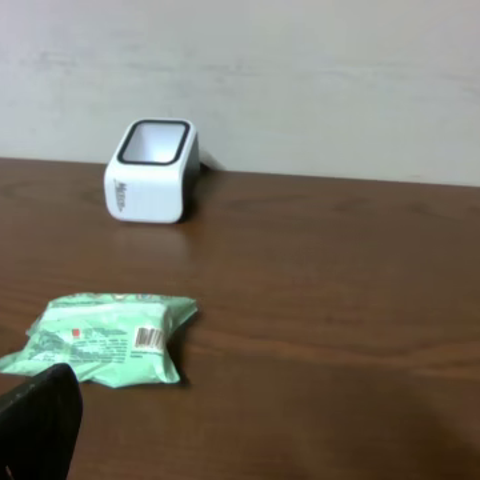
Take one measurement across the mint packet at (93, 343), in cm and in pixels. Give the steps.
Physical size: about 6.4 cm
Edge pixels: (91, 380), (98, 293)
Size in the image = sqrt((98 - 91)^2 + (380 - 293)^2) = 87 px
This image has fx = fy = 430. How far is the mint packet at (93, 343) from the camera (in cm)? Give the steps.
Depth = focal length * physical size / size in the image = 430 * 6.4 / 87 = 31.6 cm
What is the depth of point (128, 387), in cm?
30.2
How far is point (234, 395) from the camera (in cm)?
29.8
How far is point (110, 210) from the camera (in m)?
0.493
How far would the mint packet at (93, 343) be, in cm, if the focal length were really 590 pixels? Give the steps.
Depth = focal length * physical size / size in the image = 590 * 6.4 / 87 = 43.4 cm
